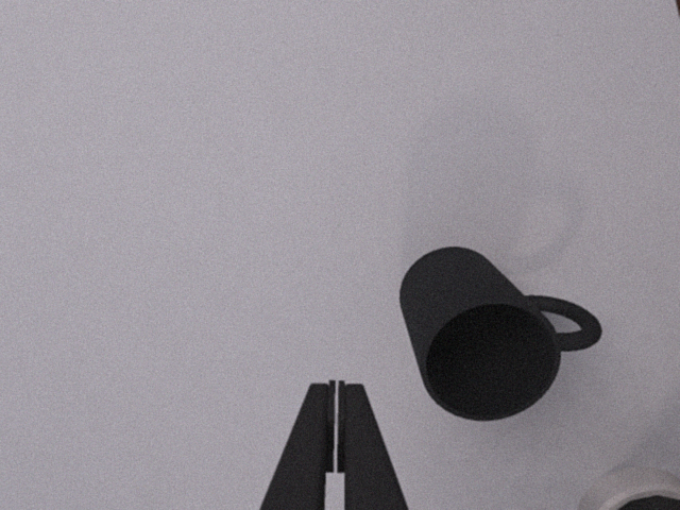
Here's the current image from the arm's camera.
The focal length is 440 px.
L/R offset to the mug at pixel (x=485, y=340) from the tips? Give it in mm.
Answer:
Roughly 97 mm right for the mug at pixel (x=485, y=340).
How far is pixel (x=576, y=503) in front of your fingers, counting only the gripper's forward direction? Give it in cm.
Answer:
17.4 cm from the fingertips.
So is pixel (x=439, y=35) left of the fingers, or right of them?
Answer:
Right for pixel (x=439, y=35).
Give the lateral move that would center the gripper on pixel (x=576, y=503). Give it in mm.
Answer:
Estimate: 193 mm right.
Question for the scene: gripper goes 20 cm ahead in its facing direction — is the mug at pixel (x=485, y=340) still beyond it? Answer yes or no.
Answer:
No.
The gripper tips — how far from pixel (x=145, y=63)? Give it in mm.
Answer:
I'd put it at 235 mm.
